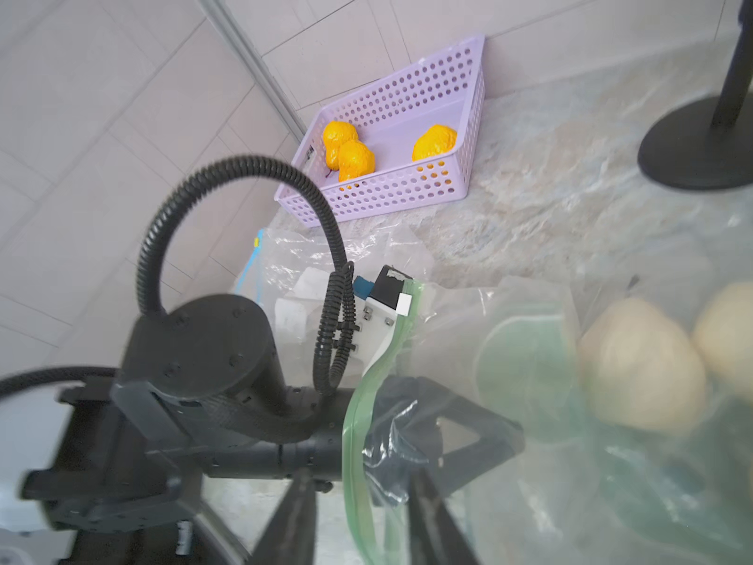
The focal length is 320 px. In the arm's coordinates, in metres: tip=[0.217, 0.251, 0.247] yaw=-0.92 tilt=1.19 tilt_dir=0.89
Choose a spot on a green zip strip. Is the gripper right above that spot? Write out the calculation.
Green zip strip: at (358, 441)
Where the gripper would land: (511, 531)
Error right in the image ≈ -0.042 m
Error up in the image ≈ 0.032 m
Image right, in the arm's axes = (cos(yaw), sin(yaw)) = (cos(-0.92), sin(-0.92)) = (0.606, -0.796)
Image up, in the arm's axes = (-sin(yaw), cos(yaw)) = (0.796, 0.606)
Move = error right × image right + error up × image up = -0.042 × (0.606, -0.796) + 0.032 × (0.796, 0.606) = (0.000, 0.053) m
New position = tip + move = (0.217, 0.251) + (0.000, 0.053) = (0.217, 0.304) m
Length of the move = √(0.000² + 0.053²) = 0.053 m
Lined up (within 0.02 m)? 0.053 ≥ 0.02, so no
